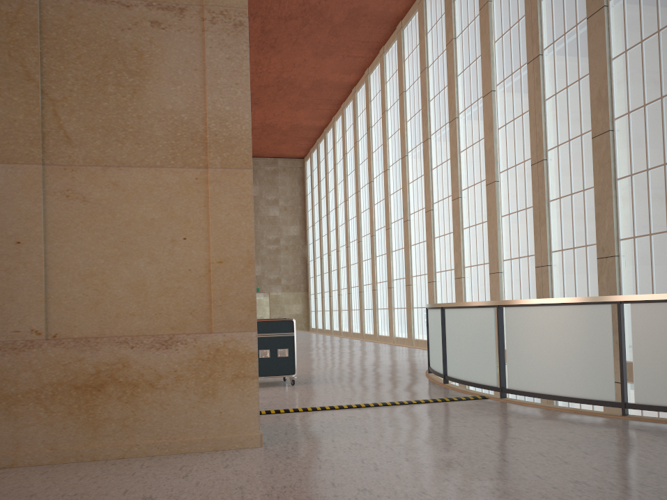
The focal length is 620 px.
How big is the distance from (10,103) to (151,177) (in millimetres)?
1772

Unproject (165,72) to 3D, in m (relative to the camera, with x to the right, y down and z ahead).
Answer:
(-2.09, -2.20, 7.87)

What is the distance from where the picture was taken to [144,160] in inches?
303

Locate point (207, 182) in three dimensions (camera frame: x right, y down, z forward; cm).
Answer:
(-158, -85, 784)

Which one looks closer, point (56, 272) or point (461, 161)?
point (56, 272)

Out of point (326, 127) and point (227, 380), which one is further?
point (326, 127)

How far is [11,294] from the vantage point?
718cm

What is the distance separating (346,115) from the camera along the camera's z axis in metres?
47.0

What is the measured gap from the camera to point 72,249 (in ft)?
24.3

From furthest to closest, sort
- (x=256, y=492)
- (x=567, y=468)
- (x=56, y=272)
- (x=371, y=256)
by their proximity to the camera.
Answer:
(x=371, y=256)
(x=56, y=272)
(x=567, y=468)
(x=256, y=492)

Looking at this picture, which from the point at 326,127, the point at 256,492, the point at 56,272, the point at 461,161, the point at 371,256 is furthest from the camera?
the point at 326,127

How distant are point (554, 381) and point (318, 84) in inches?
1444

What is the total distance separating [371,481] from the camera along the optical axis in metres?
5.87

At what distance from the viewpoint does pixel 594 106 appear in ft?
59.0

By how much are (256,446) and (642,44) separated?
14.7 metres

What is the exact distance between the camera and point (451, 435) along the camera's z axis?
7.88 metres

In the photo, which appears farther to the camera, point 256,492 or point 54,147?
point 54,147

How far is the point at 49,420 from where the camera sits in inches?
280

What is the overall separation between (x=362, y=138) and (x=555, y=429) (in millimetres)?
36051

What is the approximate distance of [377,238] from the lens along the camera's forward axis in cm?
3946

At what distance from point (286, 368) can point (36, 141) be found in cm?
798

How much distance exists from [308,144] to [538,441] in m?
52.9

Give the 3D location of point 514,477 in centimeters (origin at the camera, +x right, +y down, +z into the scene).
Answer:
(177, 221, 584)
